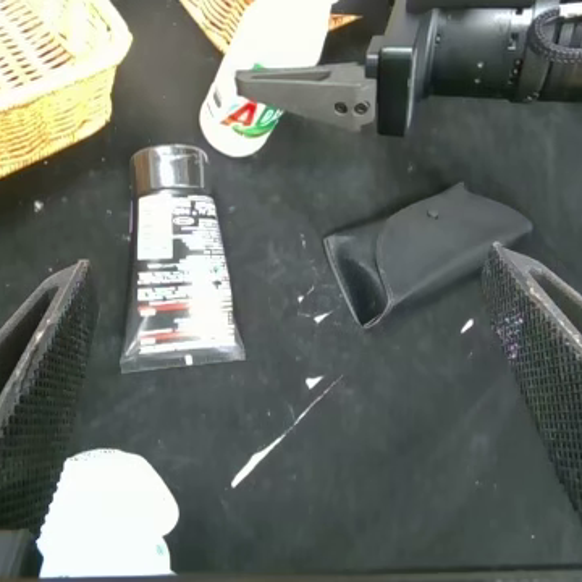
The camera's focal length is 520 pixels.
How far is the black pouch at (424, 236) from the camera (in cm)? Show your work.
True size ~ 6.5 cm
Opposite edges: (409, 207), (450, 286)
Size in the image = sqrt((450 - 409)**2 + (286 - 207)**2) = 89 px
Distance from the camera = focal length * true size / size in the image = 520 * 6.5 / 89 = 38.0 cm
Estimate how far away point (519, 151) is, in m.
0.50
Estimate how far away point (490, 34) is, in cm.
24.7
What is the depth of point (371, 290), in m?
0.38
